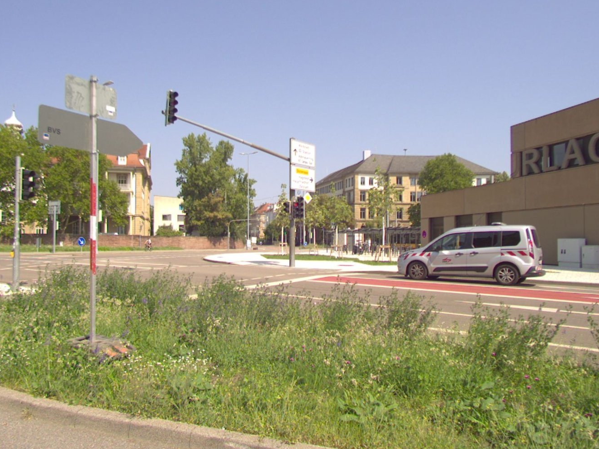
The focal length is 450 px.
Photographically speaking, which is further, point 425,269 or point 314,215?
point 314,215

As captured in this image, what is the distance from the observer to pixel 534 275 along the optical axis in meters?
13.5

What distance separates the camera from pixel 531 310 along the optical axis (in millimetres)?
9232

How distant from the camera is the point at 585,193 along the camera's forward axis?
71.8 feet

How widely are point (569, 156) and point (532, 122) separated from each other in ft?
9.95

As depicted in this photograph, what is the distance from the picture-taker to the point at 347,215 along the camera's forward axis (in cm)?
3325

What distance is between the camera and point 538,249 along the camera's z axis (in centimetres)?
1365

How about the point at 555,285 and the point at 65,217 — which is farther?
the point at 65,217

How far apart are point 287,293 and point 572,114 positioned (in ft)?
60.6

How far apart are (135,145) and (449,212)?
2899 centimetres

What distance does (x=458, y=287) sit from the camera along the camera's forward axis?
12843 millimetres

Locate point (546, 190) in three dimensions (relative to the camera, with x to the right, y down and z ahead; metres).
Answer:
(12.49, -1.68, 23.95)

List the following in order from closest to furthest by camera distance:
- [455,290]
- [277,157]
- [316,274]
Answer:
[455,290]
[316,274]
[277,157]

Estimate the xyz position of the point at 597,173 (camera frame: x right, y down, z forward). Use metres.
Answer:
(13.29, -2.21, 21.30)

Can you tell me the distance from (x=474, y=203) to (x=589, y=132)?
8.23 m

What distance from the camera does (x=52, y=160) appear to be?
67.5m

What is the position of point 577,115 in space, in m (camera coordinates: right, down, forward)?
(13.05, -5.02, 22.39)

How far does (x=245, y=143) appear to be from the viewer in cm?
1925

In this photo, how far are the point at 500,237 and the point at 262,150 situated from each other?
1049 centimetres

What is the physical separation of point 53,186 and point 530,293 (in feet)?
218

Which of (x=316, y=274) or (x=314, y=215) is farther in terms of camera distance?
(x=314, y=215)

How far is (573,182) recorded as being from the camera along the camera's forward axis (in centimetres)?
2253

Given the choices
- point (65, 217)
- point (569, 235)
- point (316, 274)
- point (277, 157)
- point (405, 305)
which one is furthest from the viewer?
point (65, 217)
